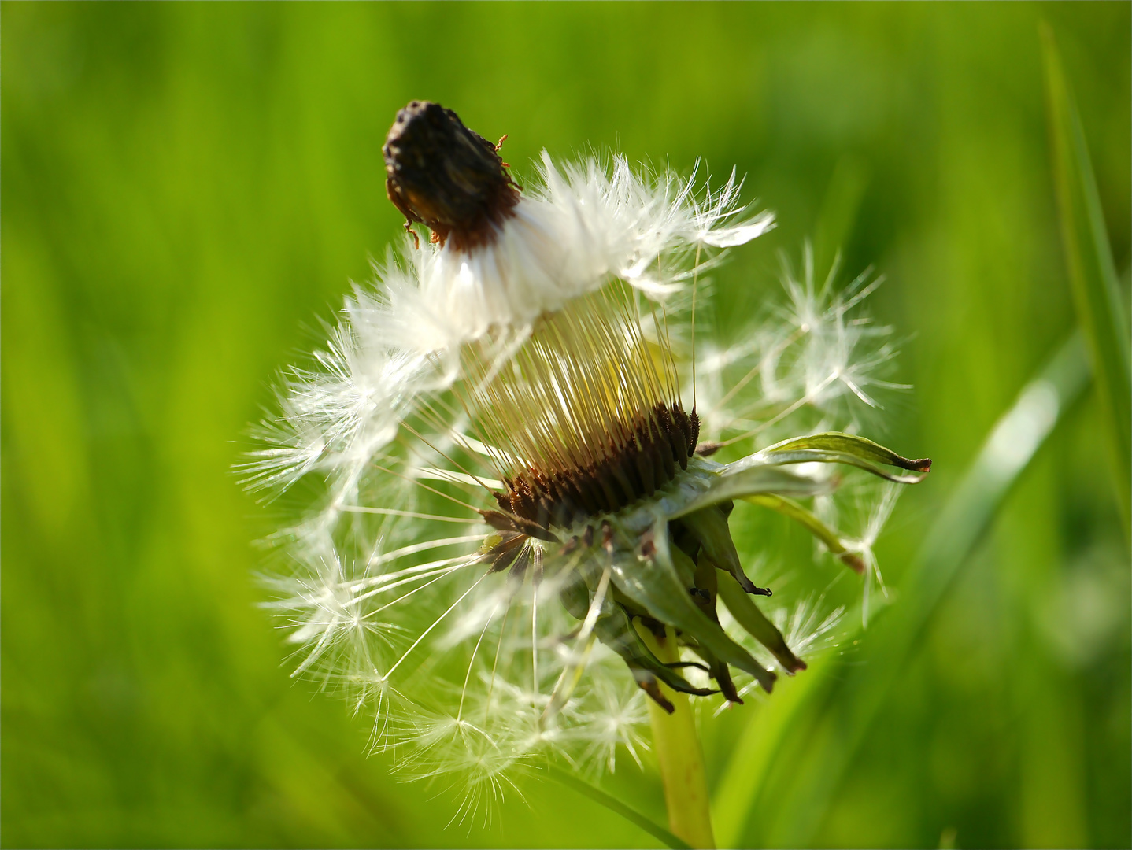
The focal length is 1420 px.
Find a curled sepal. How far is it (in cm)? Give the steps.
Pixel: (844, 454)
Edge pixels: (741, 461), (930, 465)
Size in the image = sqrt((930 - 741)^2 + (465 - 461)^2) = 189 px
Physical size ≈ 1.2 cm
Depth = focal length * physical size / size in the image = 1420 * 1.2 / 189 = 9.0 cm
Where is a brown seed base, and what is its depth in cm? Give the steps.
Pixel: (608, 473)
Edge pixels: (508, 511), (698, 428)
Size in the image = sqrt((698 - 508)^2 + (511 - 428)^2) = 207 px
Physical size ≈ 1.3 cm
Depth = focal length * physical size / size in the image = 1420 * 1.3 / 207 = 8.9 cm
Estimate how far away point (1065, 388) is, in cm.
11.5
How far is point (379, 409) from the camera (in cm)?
9.2
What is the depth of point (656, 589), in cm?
8.2
